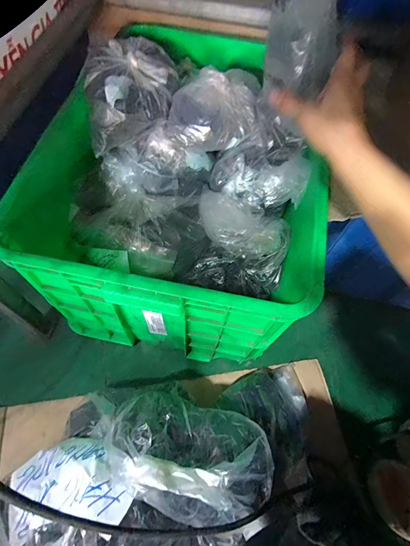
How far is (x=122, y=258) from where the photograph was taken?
53.4 cm

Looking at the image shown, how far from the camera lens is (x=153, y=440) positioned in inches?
14.56

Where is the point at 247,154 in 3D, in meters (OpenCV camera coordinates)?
(0.078, -0.219, 0.552)

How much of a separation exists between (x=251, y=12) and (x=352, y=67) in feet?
1.262

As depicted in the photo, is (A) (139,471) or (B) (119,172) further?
(B) (119,172)

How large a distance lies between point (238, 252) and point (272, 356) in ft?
0.839

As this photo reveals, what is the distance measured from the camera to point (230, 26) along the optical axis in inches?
23.60

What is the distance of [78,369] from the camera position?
591 millimetres

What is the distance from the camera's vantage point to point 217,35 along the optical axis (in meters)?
0.620

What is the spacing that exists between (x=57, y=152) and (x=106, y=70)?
0.517 ft

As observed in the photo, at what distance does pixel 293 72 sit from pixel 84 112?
33.0cm

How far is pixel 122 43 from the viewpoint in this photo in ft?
1.665

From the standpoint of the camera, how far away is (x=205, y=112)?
20.00 inches

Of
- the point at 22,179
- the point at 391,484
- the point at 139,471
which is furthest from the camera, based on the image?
the point at 391,484

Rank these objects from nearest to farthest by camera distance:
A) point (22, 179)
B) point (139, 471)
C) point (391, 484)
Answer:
point (139, 471) < point (22, 179) < point (391, 484)

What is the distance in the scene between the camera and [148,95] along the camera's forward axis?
19.99 inches

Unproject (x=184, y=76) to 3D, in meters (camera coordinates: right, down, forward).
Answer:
(-0.042, -0.411, 0.628)

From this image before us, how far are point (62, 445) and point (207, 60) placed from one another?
0.764 meters

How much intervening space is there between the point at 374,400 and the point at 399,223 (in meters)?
0.432

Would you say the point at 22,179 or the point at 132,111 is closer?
the point at 22,179

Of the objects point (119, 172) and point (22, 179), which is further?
point (119, 172)

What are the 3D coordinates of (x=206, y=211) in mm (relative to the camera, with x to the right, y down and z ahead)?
(3, -115, 562)

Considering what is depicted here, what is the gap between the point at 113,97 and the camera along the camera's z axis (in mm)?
488
